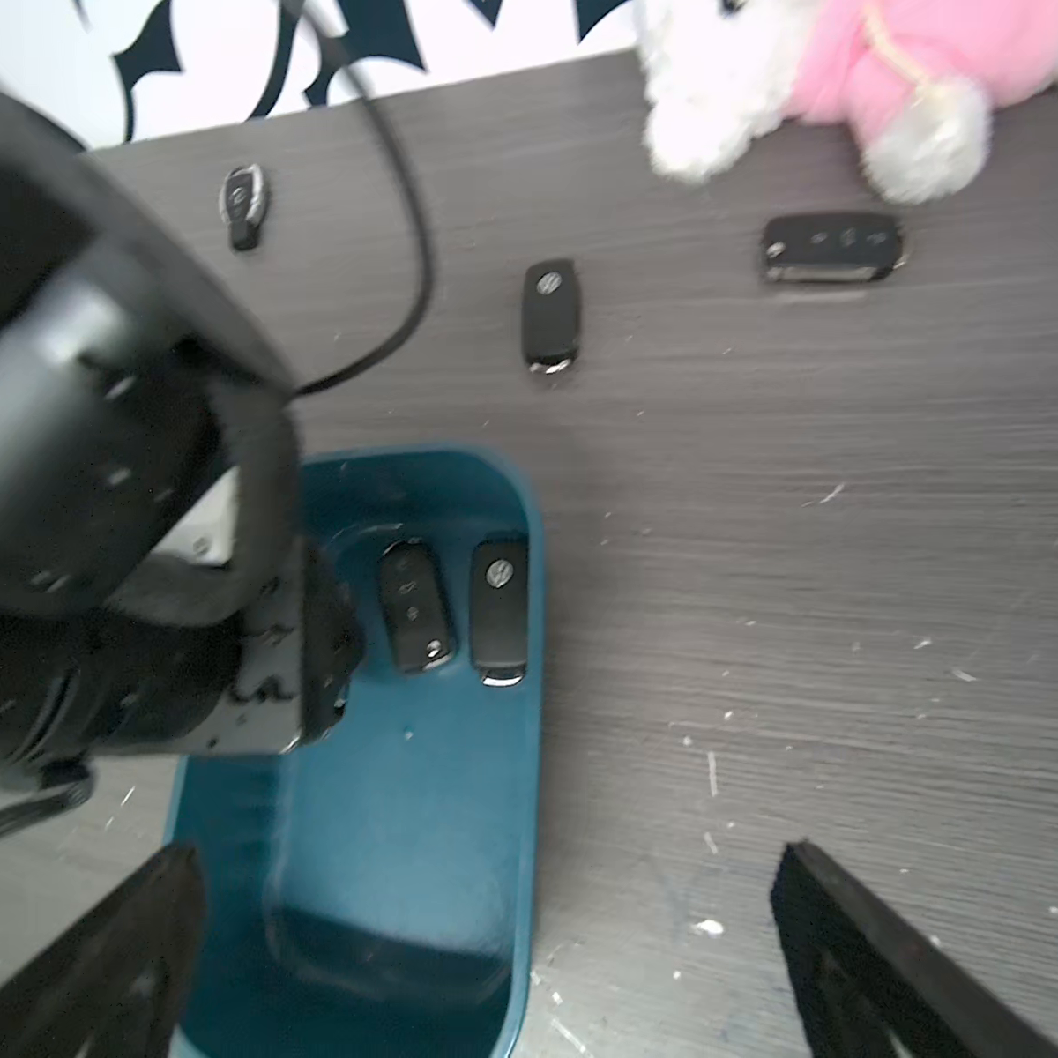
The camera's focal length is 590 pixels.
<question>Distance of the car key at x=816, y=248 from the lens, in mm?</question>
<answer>Roughly 314mm from the viewpoint.</answer>
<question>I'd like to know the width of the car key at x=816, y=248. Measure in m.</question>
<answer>0.036m</answer>
